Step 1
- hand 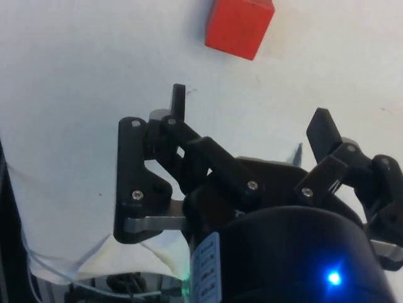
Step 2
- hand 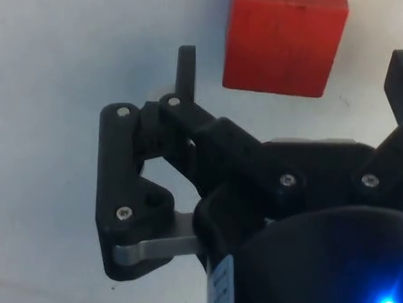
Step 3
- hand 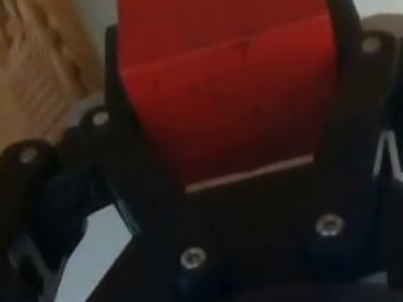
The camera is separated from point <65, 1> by thirty-two centimetres.
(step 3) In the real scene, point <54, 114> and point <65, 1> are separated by seven centimetres, point to point.
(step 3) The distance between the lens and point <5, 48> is thirty-nine centimetres.
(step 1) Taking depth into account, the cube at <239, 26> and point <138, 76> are fourteen centimetres apart.
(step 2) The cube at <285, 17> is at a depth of twenty-three centimetres.
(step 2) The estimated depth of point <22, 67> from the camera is thirty-three centimetres.
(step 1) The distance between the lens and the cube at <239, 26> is thirty-four centimetres.
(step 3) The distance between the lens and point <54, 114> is thirty-eight centimetres.
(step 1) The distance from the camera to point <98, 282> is sixty-nine centimetres.
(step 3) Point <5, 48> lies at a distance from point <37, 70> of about two centimetres.
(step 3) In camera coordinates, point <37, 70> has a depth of thirty-eight centimetres.
